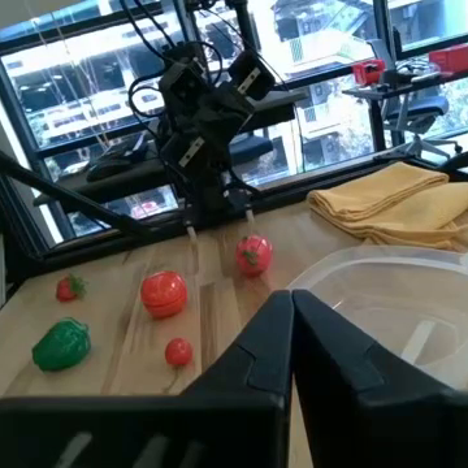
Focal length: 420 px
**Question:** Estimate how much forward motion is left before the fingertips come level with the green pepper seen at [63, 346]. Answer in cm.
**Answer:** The green pepper seen at [63, 346]: 27.6 cm.

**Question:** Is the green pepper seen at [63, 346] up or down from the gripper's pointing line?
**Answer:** The gripper should go down.

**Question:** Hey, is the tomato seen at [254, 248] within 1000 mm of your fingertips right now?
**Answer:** yes

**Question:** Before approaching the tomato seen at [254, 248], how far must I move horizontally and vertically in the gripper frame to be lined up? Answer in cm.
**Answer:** It's 1.2 cm left and 14.3 cm down in the gripper's frame.

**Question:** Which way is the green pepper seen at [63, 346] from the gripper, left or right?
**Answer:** My answer: left.

